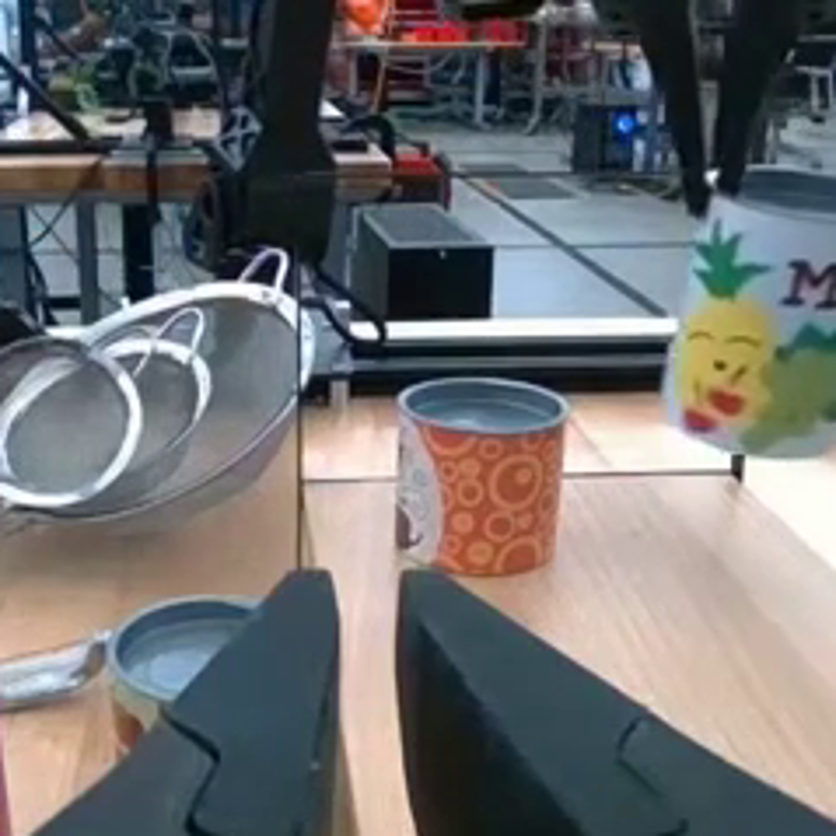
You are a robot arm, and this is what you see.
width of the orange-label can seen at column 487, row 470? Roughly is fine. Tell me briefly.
About 6 centimetres across.
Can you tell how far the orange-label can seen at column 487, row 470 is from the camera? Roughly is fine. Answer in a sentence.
That's 42 centimetres.
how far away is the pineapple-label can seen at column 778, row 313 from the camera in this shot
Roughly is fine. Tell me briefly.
39 centimetres, roughly.
